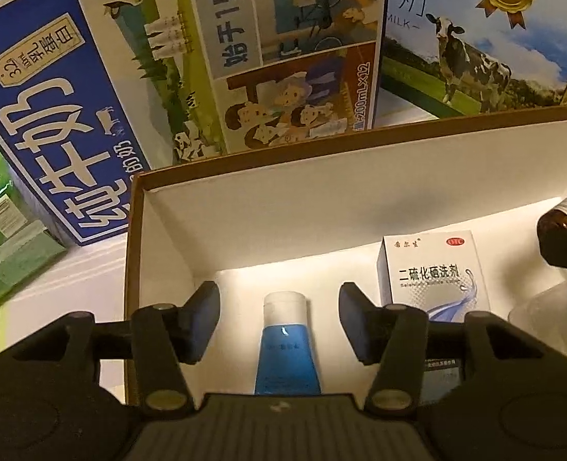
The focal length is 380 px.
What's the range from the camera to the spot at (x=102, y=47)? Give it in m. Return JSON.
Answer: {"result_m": 0.179}
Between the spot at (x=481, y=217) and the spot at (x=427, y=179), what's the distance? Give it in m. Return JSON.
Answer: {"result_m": 0.096}
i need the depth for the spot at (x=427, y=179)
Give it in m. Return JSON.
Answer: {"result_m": 0.232}
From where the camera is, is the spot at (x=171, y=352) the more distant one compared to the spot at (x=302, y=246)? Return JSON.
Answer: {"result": false}
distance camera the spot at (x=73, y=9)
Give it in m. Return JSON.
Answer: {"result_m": 0.153}
